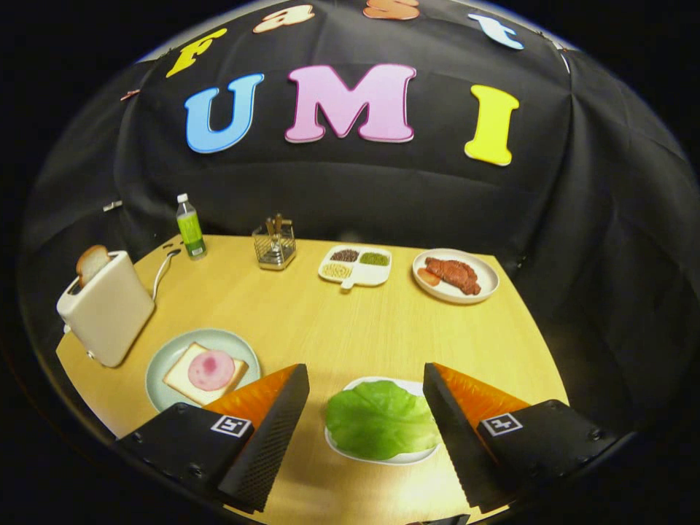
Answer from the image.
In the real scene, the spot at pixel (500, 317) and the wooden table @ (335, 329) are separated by 31.1 centimetres, point to point.
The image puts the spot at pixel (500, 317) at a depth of 38.0 centimetres.
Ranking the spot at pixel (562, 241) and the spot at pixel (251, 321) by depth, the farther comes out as the spot at pixel (562, 241).
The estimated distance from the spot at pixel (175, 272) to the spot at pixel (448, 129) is 89.1 centimetres.
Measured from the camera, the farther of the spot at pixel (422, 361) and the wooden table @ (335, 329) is the wooden table @ (335, 329).
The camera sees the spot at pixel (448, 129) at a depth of 51.3 centimetres.
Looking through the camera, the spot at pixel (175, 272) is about 56.4 centimetres away.
